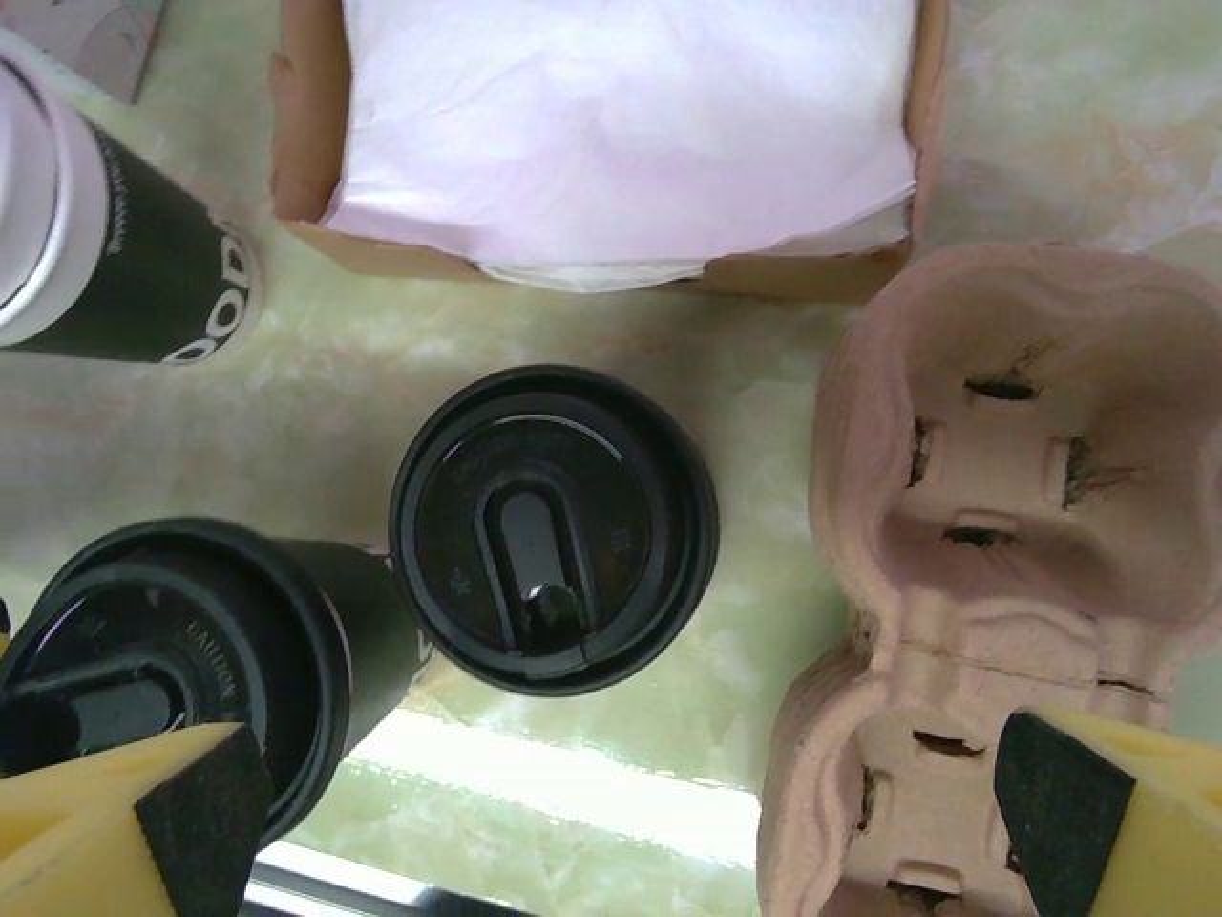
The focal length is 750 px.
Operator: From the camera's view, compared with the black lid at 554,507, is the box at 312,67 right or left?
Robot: left
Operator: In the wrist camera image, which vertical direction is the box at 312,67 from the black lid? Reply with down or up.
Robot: up
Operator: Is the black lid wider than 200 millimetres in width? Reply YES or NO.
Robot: NO
